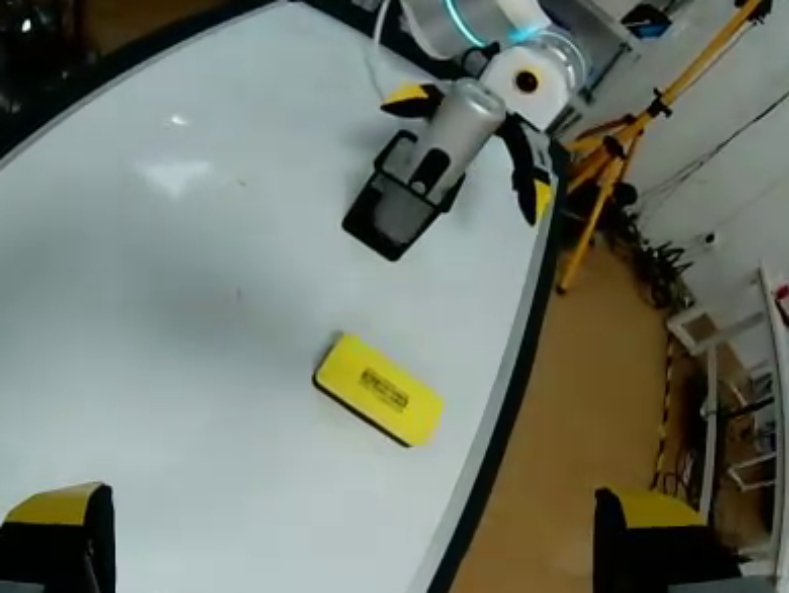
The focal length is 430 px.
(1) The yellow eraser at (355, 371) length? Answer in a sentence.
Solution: The longest measurement of the yellow eraser at (355, 371) is around 4.4 inches.
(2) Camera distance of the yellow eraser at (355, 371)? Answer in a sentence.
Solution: In this image, the depth of the yellow eraser at (355, 371) is roughly 13.6 inches.
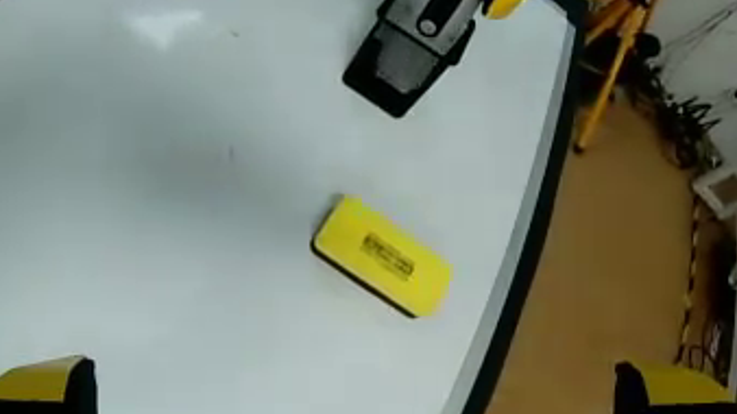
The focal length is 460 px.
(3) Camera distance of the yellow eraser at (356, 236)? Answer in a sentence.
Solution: In this image, the depth of the yellow eraser at (356, 236) is roughly 13.6 inches.
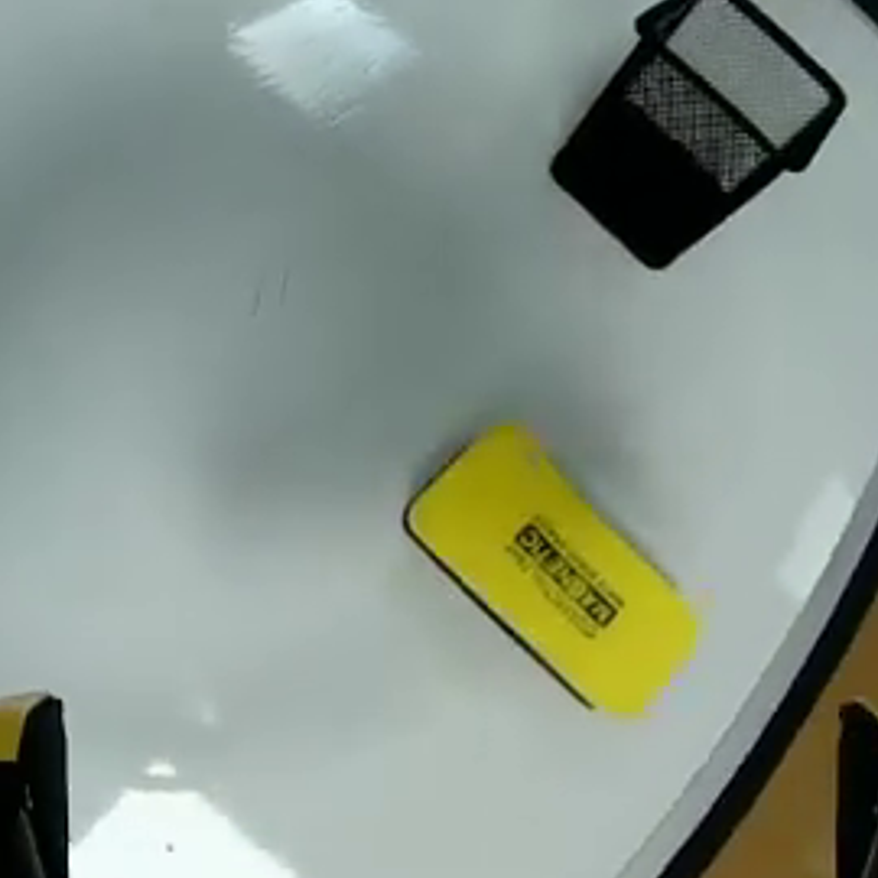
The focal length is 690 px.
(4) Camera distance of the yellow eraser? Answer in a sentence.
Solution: In this image, the depth of the yellow eraser is roughly 8.8 inches.
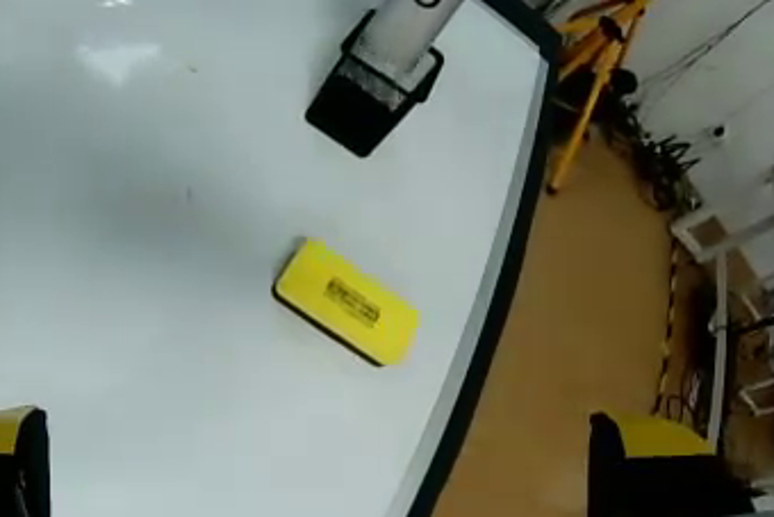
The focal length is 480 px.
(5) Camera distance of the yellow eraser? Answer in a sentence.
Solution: In this image, the depth of the yellow eraser is roughly 13.6 inches.
